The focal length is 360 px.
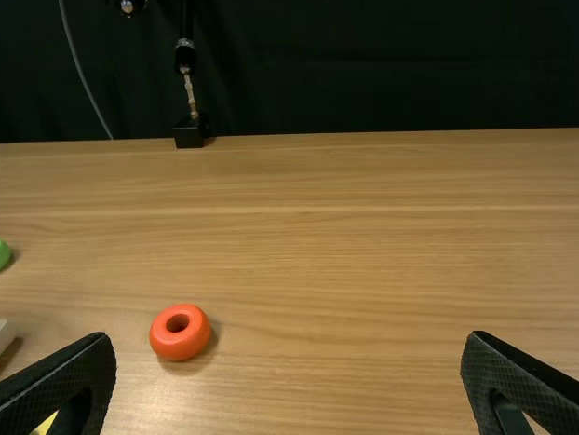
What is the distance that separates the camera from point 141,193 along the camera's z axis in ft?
1.555

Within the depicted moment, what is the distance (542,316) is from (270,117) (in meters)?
0.576

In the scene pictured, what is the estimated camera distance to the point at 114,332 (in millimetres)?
287

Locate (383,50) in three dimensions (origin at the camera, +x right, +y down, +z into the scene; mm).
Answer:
(166, -293, 635)

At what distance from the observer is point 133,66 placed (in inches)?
26.70

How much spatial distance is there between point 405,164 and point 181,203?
0.995 ft

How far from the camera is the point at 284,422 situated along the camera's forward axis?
22.1cm

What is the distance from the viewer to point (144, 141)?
0.628 meters

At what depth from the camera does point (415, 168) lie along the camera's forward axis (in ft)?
1.603

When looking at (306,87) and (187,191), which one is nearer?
(187,191)

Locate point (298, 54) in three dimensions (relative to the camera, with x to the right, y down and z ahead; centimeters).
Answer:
(1.6, -29.6, 65.6)

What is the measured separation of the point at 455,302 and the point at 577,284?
0.353ft

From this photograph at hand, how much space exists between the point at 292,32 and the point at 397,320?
0.548m

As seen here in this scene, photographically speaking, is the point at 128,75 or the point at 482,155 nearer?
the point at 482,155

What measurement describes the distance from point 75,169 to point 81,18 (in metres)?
0.300

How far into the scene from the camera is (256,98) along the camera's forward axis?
70.9cm

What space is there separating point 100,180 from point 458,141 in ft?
1.758

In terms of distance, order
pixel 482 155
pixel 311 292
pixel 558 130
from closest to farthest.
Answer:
pixel 311 292
pixel 482 155
pixel 558 130

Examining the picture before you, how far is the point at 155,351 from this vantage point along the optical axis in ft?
0.836

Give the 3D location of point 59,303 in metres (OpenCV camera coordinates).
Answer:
(-0.205, 0.077, 0.316)

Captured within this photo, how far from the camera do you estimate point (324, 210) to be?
0.415 m

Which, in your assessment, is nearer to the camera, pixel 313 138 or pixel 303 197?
pixel 303 197

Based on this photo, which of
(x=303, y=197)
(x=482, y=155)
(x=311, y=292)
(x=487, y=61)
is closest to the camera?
(x=311, y=292)
